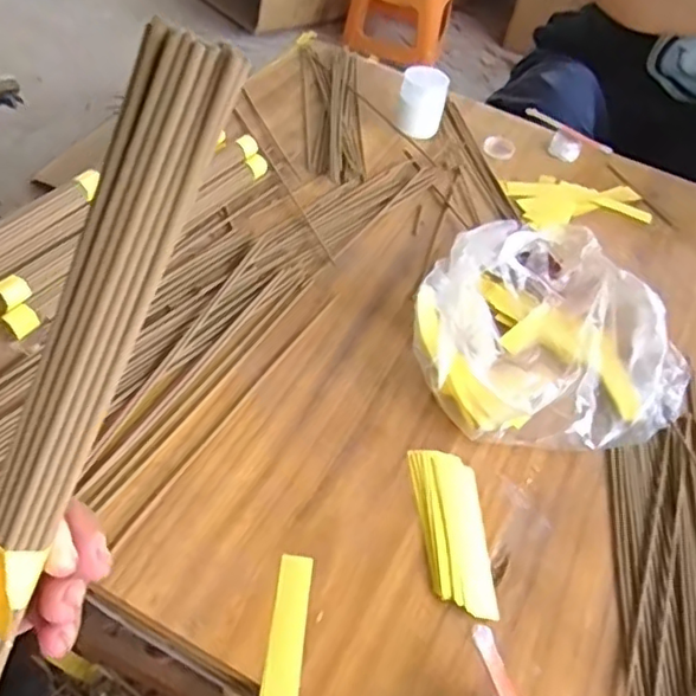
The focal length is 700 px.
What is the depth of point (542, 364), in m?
0.54
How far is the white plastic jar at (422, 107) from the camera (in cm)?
85.7
